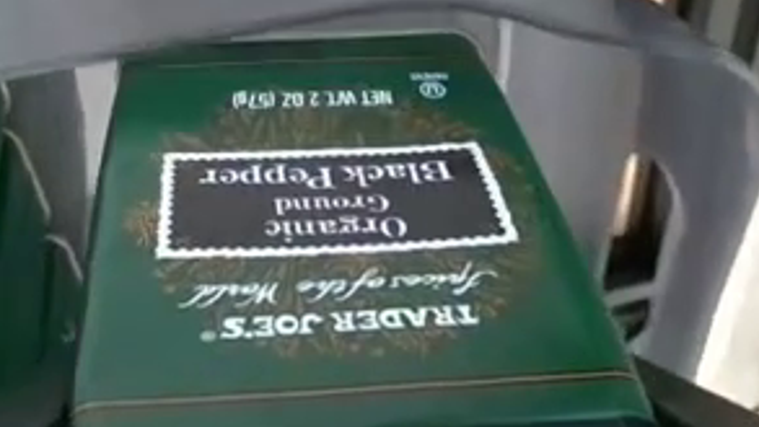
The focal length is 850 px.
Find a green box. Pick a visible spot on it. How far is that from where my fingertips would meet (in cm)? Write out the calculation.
Where the fingertips would meet: at (357, 387), depth ≈ 10.9 cm
Green box: at (348, 314), depth ≈ 9.3 cm
Forward = object depth − fingertip depth = 9.3 − 10.9 = -1.6 cm
Right of the fingertips ≈ -0.2 cm
Down from the fingertips ≈ -1.1 cm
Total distance = √(forward² + right² + down²) = √((-1.6)² + (-0.2)² + (-1.1)²) = 2.0 cm
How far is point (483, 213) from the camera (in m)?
0.105
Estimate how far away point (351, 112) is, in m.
0.122
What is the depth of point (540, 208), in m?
0.105
